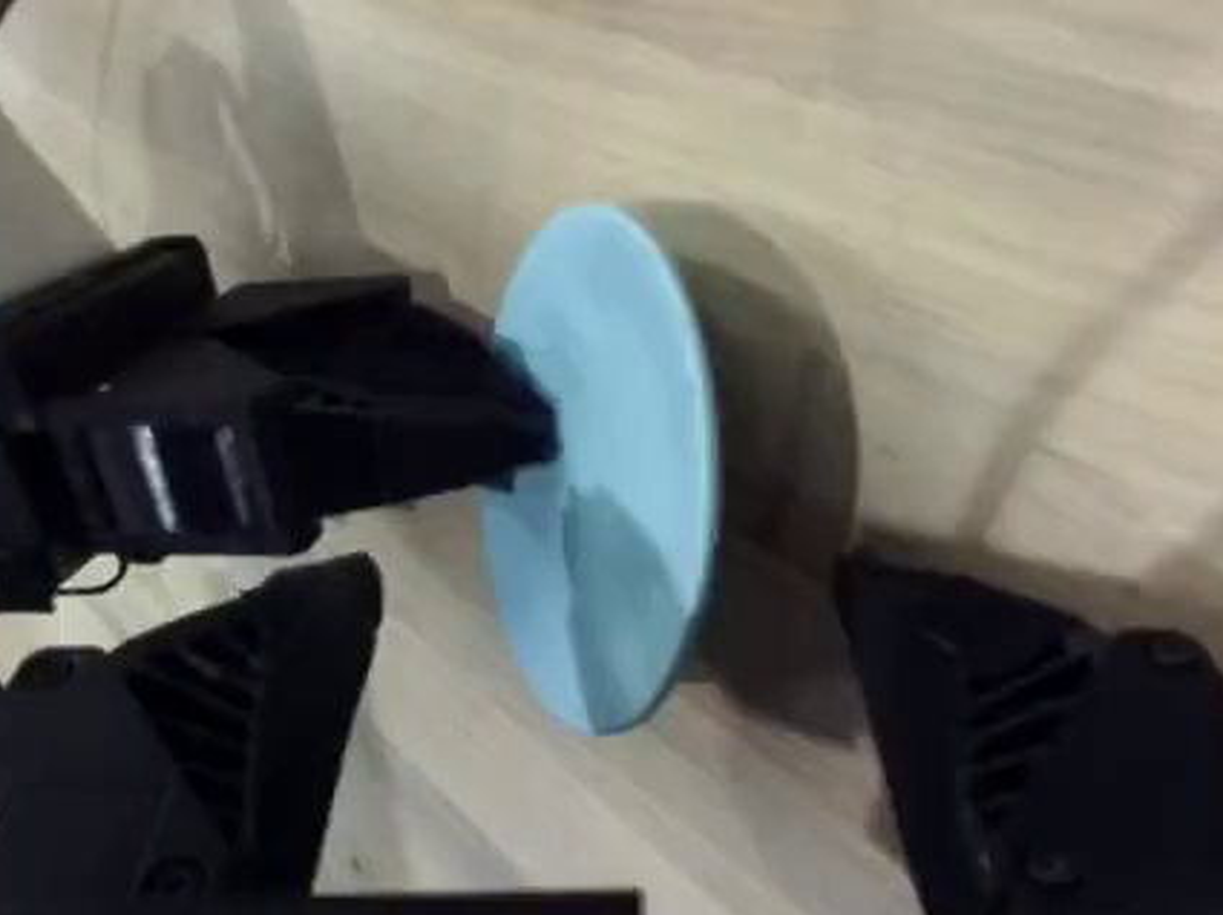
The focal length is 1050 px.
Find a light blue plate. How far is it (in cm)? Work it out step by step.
Location: (602, 519)
Opposite edges: (586, 729), (620, 212)
Size in the image = √((620 - 586)² + (729 - 212)²) = 518 px
True size ≈ 11.4 cm
Depth = focal length · true size / size in the image = 1050 · 11.4 / 518 = 23.1 cm
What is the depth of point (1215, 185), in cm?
16.2
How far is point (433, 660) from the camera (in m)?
0.323
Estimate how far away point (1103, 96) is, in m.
0.170
